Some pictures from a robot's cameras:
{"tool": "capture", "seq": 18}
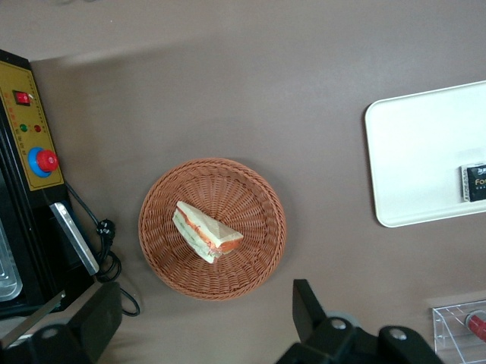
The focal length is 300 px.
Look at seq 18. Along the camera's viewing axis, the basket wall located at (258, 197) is 0.602 meters out.
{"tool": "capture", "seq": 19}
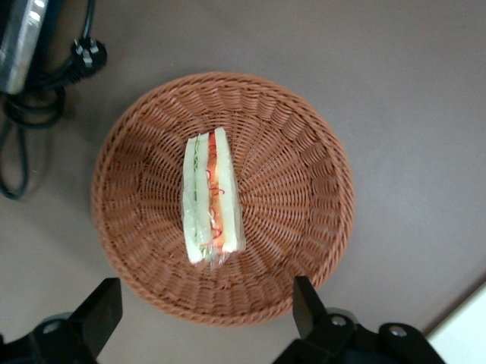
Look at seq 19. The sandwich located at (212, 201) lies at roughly 0.282 meters from the camera.
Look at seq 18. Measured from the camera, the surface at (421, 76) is 0.581 meters away.
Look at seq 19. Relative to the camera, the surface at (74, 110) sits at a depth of 0.366 meters.
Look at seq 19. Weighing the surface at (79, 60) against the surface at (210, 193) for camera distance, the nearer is the surface at (210, 193).
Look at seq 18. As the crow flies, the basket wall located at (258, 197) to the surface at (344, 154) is 0.200 meters.
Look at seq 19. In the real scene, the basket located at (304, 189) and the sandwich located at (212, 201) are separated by 0.132 meters, point to point.
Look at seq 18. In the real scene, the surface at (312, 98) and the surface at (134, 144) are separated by 0.380 meters, point to point.
